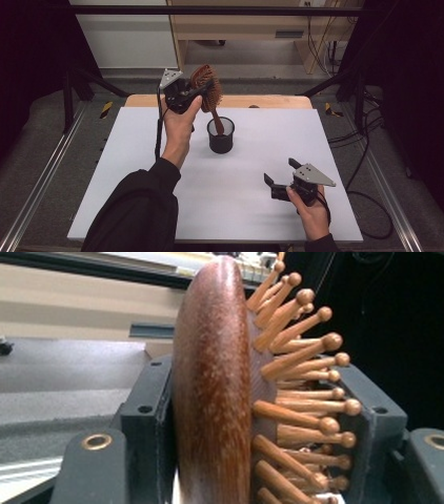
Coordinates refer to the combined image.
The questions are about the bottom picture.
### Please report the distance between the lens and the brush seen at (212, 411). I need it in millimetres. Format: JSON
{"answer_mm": 73}

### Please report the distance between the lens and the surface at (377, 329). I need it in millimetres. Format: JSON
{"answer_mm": 1347}

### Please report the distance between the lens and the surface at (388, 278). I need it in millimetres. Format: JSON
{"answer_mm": 1291}

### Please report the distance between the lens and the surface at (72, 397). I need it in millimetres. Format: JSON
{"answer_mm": 1555}

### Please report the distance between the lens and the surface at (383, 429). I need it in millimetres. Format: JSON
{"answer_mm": 82}

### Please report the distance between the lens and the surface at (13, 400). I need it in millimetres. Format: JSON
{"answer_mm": 1411}

